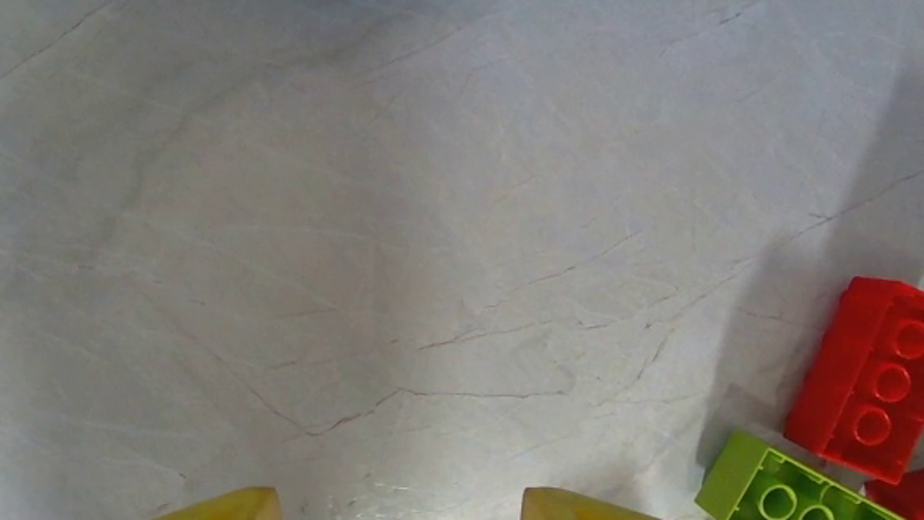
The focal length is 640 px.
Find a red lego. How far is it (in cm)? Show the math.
Position in the image: (867, 379)
Endpoints: (836, 462), (914, 287)
Apparent span = √((914 - 836)² + (462 - 287)²) = 192 px
Physical span ≈ 6.4 cm
Distance = focal length · physical span / apparent span = 640 · 6.4 / 192 = 21.3 cm
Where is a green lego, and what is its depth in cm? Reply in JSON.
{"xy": [803, 493], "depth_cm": 22.2}
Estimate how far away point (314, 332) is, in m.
0.222
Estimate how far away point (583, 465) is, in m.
0.233
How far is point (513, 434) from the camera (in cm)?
23.0
